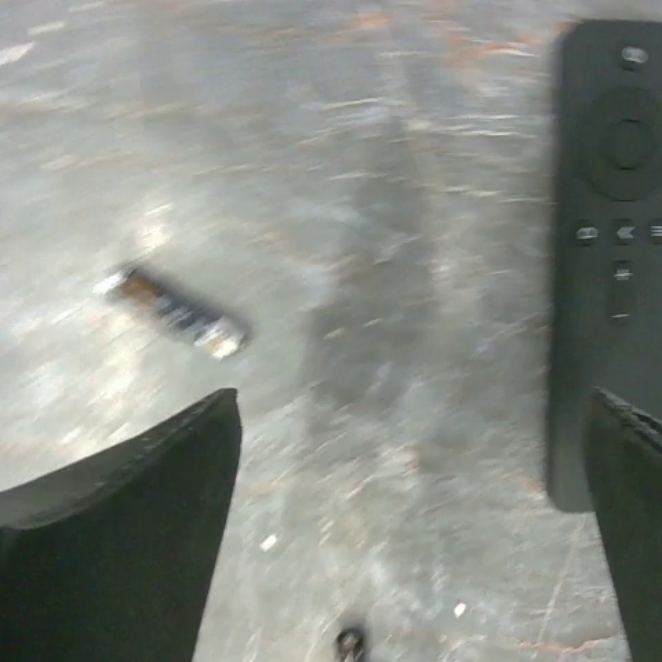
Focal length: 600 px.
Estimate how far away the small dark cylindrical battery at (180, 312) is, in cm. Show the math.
Actual size ~ 4.6 cm
Edge pixels: (111, 274), (241, 346)
Apparent size = sqrt((241 - 111)**2 + (346 - 274)**2) = 149 px
Depth = focal length * actual size / apparent size = 600 * 4.6 / 149 = 18.5 cm
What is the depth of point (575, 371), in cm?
18.9
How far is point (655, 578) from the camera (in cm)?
10.2
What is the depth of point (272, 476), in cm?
19.8
